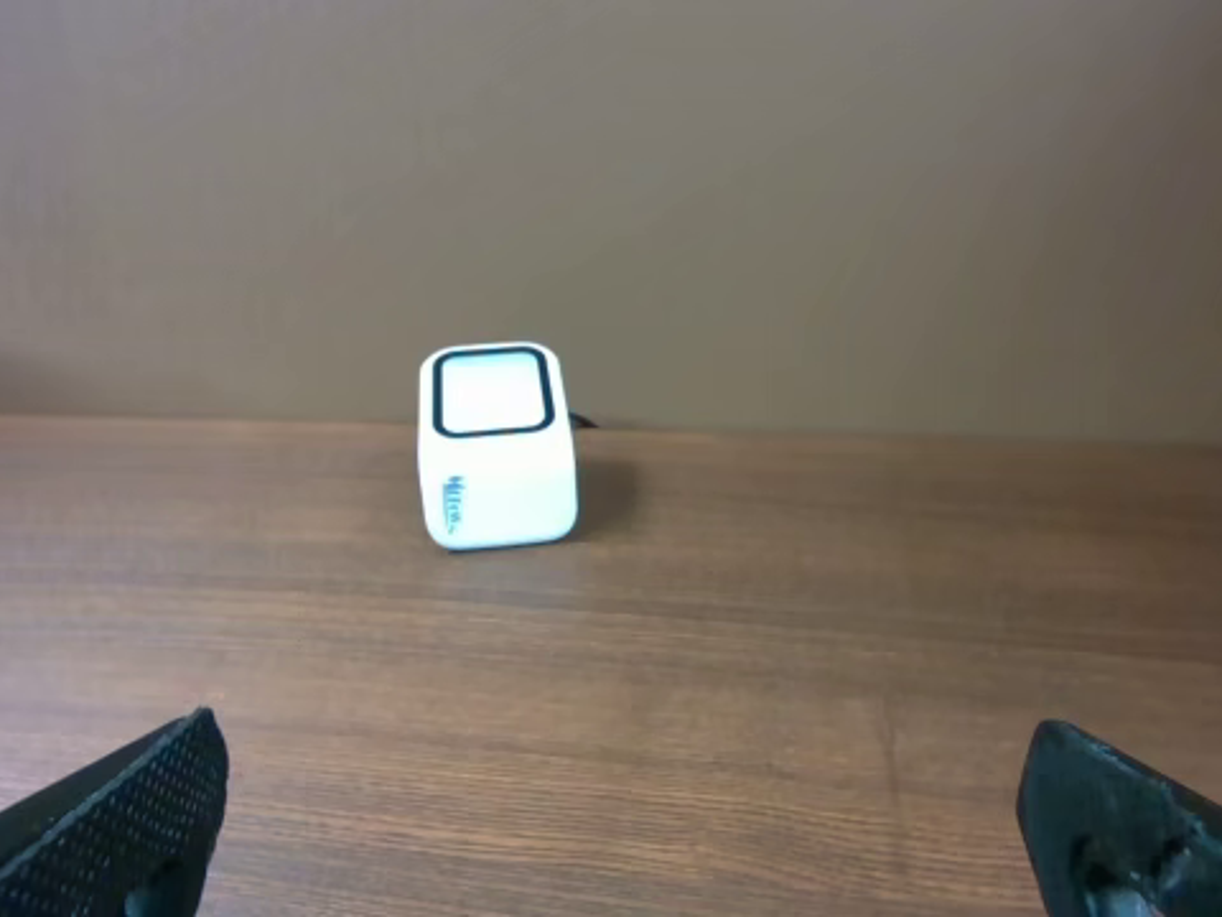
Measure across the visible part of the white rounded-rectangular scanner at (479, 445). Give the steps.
Actual size ≈ 8.8 cm
Endpoints: (419, 451), (572, 438)
Apparent size = √((572 − 419)² + (451 − 438)²) = 154 px
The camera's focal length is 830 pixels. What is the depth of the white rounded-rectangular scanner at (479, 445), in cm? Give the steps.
Distance from the camera = focal length × actual size ÷ apparent size = 830 × 8.8 ÷ 154 = 47.4 cm
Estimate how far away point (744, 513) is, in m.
0.52
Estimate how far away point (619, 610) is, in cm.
43.6
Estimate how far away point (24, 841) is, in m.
0.07
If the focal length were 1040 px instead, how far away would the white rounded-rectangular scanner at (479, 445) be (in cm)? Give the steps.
Distance from the camera = focal length × actual size ÷ apparent size = 1040 × 8.8 ÷ 154 = 59.4 cm
